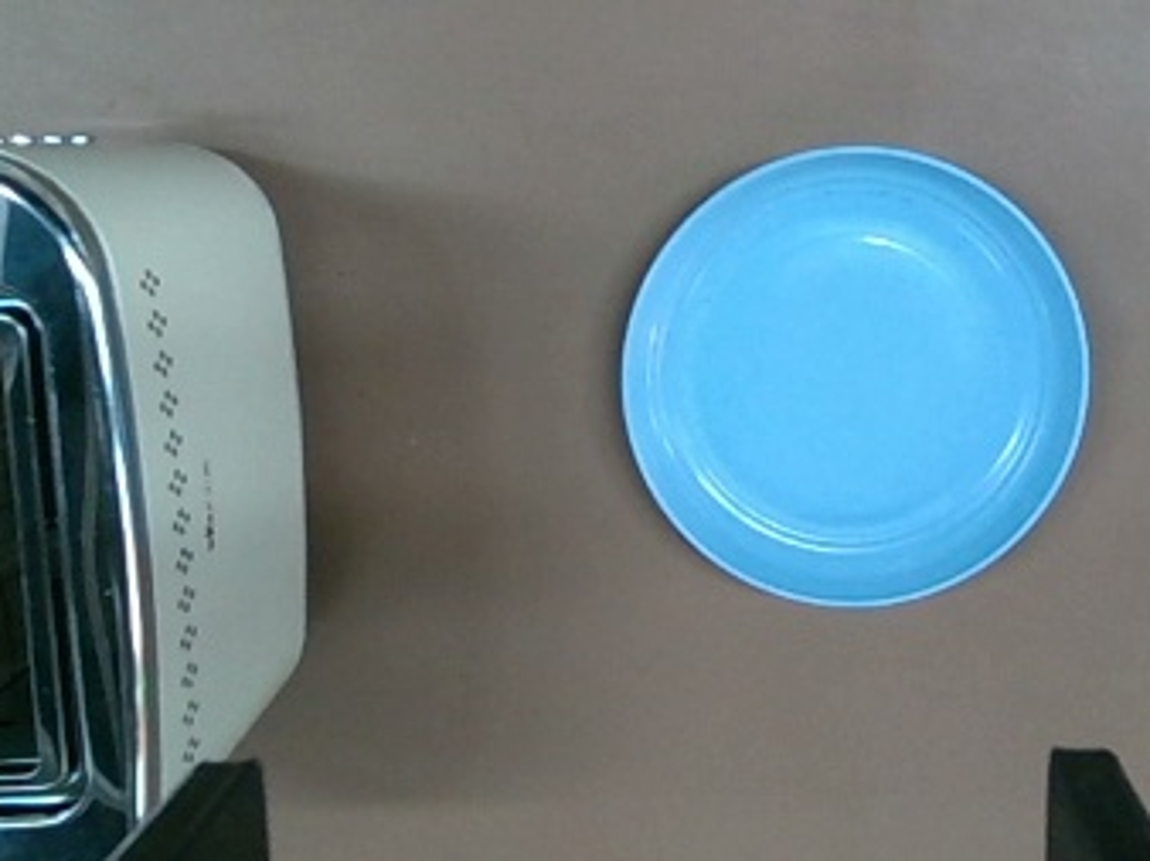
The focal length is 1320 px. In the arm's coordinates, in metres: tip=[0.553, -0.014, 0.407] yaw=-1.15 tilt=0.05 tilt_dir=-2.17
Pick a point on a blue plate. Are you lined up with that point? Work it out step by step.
Blue plate: pixel (855, 338)
Going straight down, the gripper lands at: (702, 311)
Offset right in the image: about 0.065 m
Offset up in the image: about -0.013 m
Image right, in the arm's axes = (cos(yaw), sin(yaw)) = (cos(-1.15), sin(-1.15)) = (0.408, -0.913)
Image up, in the arm's axes = (-sin(yaw), cos(yaw)) = (0.913, 0.408)
Move = offset right * image right + offset up * image up = 0.065 * (0.408, -0.913) + (-0.013) * (0.913, 0.408) = (0.015, -0.065) m
Goal = tip + move = (0.553, -0.014) + (0.015, -0.065) = (0.568, -0.079) m
Length of the move = sqrt(0.015^2 + (-0.065)^2) = 0.067 m
Lined up (within 0.02 m)? 0.067 >= 0.02, so no
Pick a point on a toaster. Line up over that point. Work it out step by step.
Toaster: pixel (39, 325)
Going straight down, the gripper lands at: (702, 311)
Offset right in the image: about -0.194 m
Offset up in the image: about 0.026 m
Image right, in the arm's axes = (cos(yaw), sin(yaw)) = (cos(-1.15), sin(-1.15)) = (0.408, -0.913)
Image up, in the arm's axes = (-sin(yaw), cos(yaw)) = (0.913, 0.408)
Move = offset right * image right + offset up * image up = -0.194 * (0.408, -0.913) + 0.026 * (0.913, 0.408) = (-0.055, 0.188) m
Goal = tip + move = (0.553, -0.014) + (-0.055, 0.188) = (0.498, 0.174) m
Length of the move = sqrt((-0.055)^2 + 0.188^2) = 0.196 m
Lined up before moving (within 0.02 m)? 0.196 >= 0.02, so no
